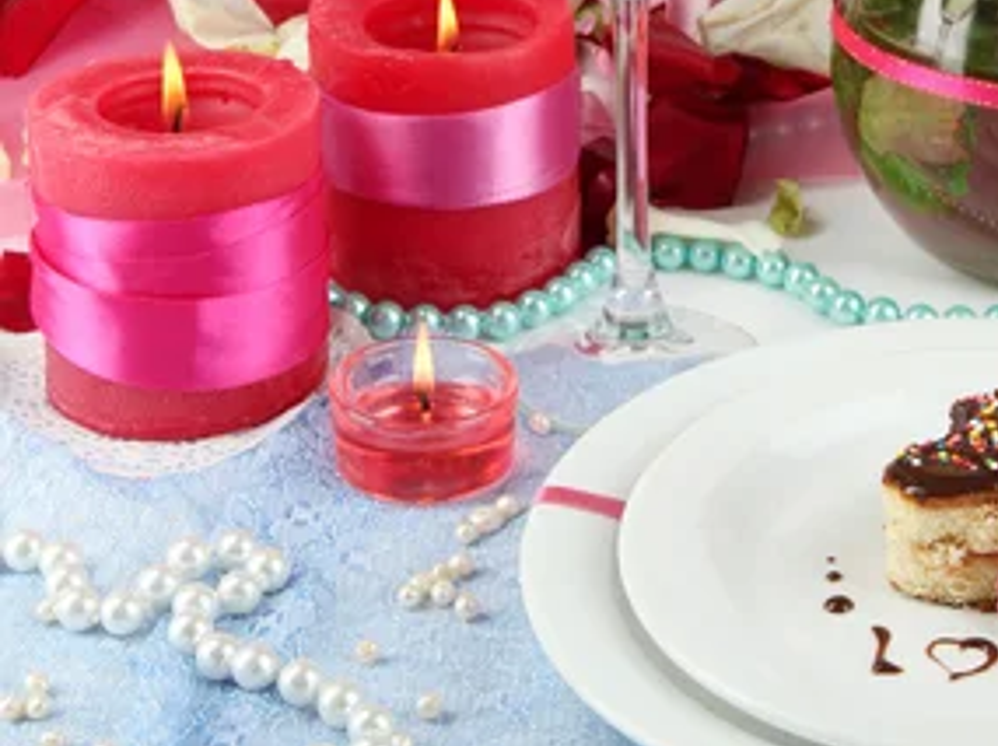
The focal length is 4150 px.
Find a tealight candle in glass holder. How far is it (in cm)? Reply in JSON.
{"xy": [425, 418], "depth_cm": 98.8}
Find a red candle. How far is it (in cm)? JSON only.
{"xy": [180, 243], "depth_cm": 98.7}
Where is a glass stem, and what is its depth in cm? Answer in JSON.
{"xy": [632, 176], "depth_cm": 104.7}
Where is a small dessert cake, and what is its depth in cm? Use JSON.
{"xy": [996, 499], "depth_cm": 88.2}
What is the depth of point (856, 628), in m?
0.887
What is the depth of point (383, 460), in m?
0.969
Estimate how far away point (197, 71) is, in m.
1.044
